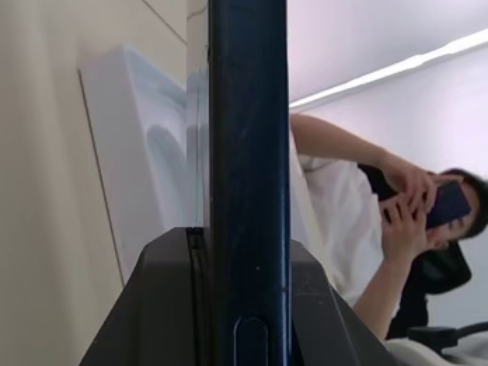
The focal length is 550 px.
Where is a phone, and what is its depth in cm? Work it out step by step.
Pixel: (450, 206)
Edge pixels: (437, 188), (450, 220)
Apparent size = √((450 - 437)² + (220 - 188)²) = 35 px
True size ≈ 6.4 cm
Depth = focal length × true size / apparent size = 550 × 6.4 / 35 = 100.6 cm
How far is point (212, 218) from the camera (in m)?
0.063
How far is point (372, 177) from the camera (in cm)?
113.5
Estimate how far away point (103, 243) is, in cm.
23.9
